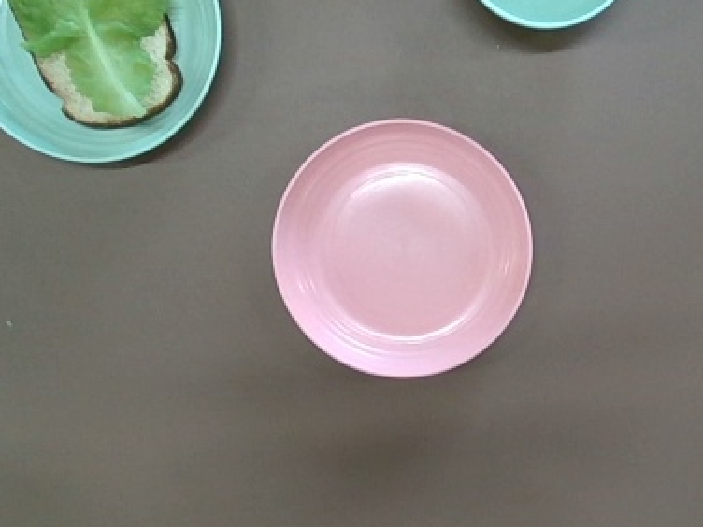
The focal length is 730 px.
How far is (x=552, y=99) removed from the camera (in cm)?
55.3

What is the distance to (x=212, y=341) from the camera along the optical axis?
60.5 centimetres

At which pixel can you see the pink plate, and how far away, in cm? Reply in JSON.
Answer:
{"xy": [402, 249], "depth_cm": 57.6}

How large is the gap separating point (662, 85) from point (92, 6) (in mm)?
428

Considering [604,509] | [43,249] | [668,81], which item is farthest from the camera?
[43,249]

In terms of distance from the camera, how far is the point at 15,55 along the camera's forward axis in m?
0.591

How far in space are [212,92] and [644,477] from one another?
46.7 centimetres

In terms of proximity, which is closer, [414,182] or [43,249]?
[414,182]

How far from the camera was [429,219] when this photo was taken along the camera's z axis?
57.1cm

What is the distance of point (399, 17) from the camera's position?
56.2cm

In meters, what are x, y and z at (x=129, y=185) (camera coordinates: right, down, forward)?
(-0.171, -0.061, 0.601)

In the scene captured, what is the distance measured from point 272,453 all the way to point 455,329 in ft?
0.602

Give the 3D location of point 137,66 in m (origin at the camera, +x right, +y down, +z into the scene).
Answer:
(-0.154, -0.144, 0.561)

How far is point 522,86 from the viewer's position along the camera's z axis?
0.555m

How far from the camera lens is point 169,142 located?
594 mm

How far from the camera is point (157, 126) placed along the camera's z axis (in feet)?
1.914

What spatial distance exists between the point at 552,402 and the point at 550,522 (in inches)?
4.06
